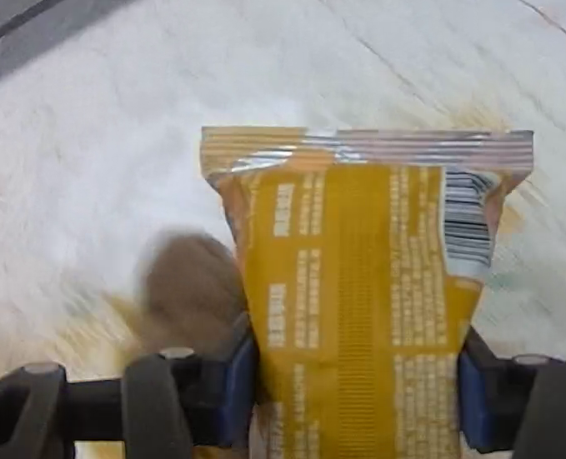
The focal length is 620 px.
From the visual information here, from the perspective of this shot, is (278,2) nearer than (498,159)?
No

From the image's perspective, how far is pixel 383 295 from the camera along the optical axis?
0.115m

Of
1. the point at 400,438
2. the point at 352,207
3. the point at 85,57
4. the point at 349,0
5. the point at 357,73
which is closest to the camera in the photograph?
the point at 400,438

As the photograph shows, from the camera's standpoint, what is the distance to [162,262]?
234mm

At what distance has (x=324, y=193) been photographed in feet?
0.415

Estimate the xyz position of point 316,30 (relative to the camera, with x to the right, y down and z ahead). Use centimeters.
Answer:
(1.9, -12.2, 36.9)

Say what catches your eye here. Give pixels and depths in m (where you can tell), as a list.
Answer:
- snack packet (366, 287): 0.116 m
- brown plush toy (187, 291): 0.224 m
- white lace-patterned tablecloth (449, 37)

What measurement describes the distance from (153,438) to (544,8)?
0.349 meters

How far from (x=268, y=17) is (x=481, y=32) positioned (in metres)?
0.138

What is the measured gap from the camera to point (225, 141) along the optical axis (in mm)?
141

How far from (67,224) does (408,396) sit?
229 mm

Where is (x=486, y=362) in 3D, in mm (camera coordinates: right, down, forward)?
(34, 23, 100)

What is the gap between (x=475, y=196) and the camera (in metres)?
0.125

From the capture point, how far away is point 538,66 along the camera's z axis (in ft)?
1.015

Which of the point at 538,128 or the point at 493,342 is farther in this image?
the point at 538,128

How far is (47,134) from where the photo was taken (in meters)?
0.382

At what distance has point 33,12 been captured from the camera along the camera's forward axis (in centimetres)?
126.7

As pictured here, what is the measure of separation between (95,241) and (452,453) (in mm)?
220
